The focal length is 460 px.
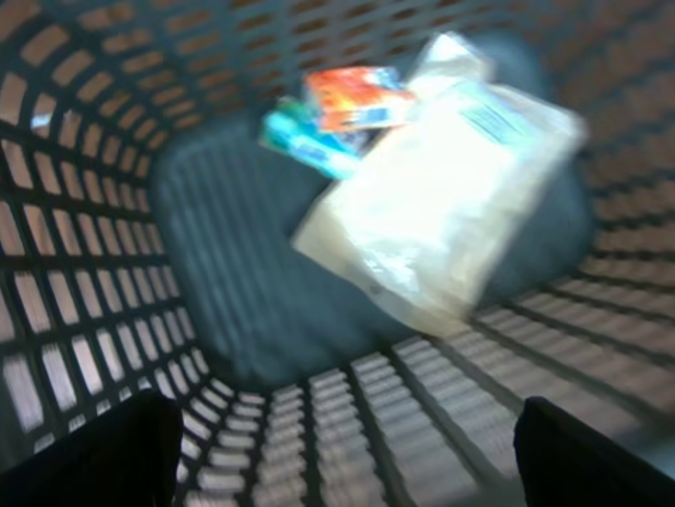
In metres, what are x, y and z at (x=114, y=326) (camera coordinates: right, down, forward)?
(-0.128, 0.041, 0.262)

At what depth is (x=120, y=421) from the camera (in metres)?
0.08

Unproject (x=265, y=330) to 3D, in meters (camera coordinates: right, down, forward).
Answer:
(-0.061, 0.065, 0.388)

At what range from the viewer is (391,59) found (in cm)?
38.5

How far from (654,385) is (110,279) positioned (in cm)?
29.1

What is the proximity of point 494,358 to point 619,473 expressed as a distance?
244 millimetres

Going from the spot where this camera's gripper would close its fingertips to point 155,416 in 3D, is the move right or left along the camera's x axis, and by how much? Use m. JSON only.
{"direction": "left", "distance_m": 0.037}

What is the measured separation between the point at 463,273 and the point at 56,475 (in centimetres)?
35.2

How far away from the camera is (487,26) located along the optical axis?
382 millimetres

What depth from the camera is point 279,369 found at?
38.6cm

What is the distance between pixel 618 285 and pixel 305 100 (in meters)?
0.28

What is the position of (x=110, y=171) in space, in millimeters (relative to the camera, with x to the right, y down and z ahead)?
(-157, -57, 317)

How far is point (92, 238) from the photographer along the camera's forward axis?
0.27 meters

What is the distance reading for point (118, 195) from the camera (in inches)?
12.71

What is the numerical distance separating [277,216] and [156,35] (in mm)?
170

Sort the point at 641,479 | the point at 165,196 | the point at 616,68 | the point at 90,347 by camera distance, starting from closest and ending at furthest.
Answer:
the point at 641,479
the point at 90,347
the point at 616,68
the point at 165,196

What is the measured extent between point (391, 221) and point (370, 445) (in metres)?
0.18

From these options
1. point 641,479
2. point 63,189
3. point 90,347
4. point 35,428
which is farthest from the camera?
point 63,189

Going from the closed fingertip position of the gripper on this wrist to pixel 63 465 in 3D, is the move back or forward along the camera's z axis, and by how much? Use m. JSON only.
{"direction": "back", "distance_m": 0.032}

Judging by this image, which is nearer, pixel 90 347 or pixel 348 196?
pixel 90 347

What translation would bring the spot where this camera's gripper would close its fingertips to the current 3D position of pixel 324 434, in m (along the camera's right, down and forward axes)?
(-0.008, 0.074, 0.177)

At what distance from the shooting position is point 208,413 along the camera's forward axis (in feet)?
1.03

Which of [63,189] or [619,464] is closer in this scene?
[619,464]

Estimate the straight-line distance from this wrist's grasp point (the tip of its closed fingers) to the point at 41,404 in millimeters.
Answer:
158

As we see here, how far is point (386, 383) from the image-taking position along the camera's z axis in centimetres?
31.7

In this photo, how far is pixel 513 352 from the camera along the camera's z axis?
11.42 inches

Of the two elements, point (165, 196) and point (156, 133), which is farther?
point (165, 196)
